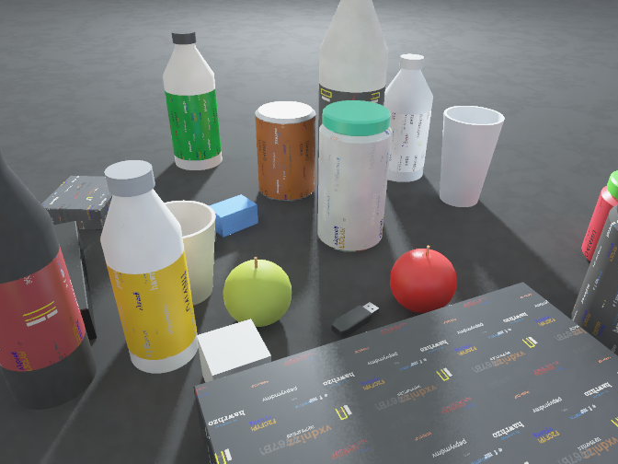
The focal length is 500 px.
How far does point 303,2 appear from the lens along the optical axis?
7.132 feet

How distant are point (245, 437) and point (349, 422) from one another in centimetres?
6.2

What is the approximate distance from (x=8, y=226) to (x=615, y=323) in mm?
437

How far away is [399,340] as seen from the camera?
360 mm

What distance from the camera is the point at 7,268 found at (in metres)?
0.309

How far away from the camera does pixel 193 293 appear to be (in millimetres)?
461

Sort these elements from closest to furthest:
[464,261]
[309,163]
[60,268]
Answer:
1. [60,268]
2. [464,261]
3. [309,163]

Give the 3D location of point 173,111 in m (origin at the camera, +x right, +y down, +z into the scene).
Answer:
(-0.183, -0.162, 0.681)

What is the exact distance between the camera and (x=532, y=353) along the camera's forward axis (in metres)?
0.349

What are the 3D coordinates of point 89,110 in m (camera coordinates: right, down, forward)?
(-0.406, -0.226, 0.938)

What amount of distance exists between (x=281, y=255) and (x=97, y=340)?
0.647 feet

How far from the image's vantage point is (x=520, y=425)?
0.298 m

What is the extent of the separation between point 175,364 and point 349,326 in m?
0.146

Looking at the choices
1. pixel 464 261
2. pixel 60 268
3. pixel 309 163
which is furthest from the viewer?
pixel 309 163

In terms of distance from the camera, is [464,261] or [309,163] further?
[309,163]

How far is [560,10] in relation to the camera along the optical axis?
2083mm

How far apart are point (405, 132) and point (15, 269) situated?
48.5cm

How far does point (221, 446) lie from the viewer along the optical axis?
28.8 cm

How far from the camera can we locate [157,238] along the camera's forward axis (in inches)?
13.57

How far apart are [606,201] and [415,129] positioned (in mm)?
248

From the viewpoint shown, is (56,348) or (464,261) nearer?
(56,348)

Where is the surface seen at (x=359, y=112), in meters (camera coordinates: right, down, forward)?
(0.049, -0.116, 0.486)
